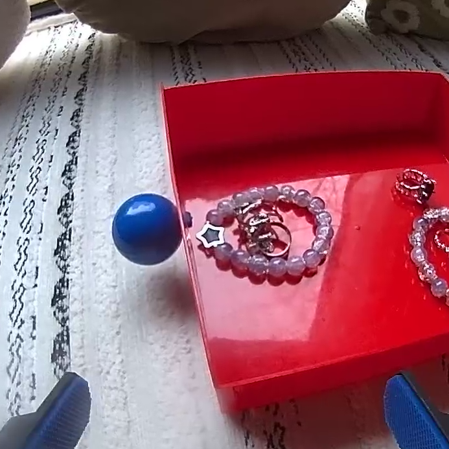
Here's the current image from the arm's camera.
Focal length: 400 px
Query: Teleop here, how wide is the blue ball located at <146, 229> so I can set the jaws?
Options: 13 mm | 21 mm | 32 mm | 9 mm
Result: 32 mm
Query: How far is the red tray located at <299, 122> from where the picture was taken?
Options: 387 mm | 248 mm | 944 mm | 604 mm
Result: 248 mm
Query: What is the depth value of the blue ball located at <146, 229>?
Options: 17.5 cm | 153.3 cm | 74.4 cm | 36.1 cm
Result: 17.5 cm
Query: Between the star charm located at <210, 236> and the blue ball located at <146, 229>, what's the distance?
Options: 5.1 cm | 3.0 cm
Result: 5.1 cm
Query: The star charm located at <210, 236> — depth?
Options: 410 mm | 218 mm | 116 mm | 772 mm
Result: 218 mm
